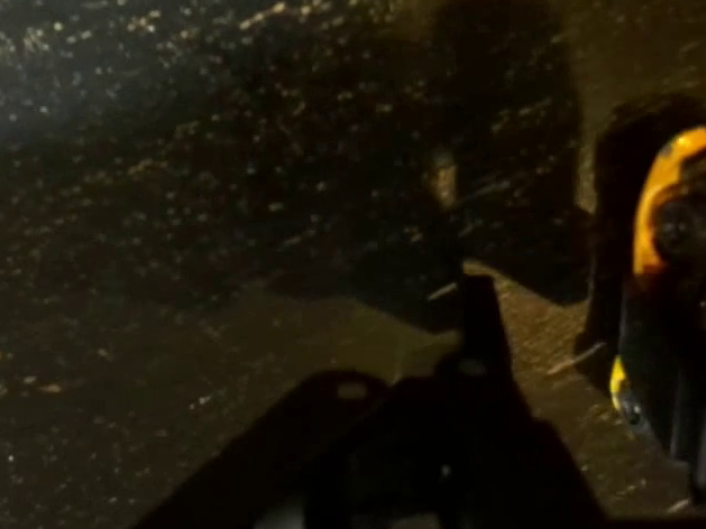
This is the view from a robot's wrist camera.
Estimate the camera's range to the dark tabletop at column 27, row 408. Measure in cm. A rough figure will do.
17 cm
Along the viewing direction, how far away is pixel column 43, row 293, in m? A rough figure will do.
0.16 m
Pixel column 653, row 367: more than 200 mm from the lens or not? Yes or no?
No
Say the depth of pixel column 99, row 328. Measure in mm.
166 mm
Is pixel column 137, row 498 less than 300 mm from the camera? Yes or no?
Yes
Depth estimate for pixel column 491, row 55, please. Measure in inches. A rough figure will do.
6 in
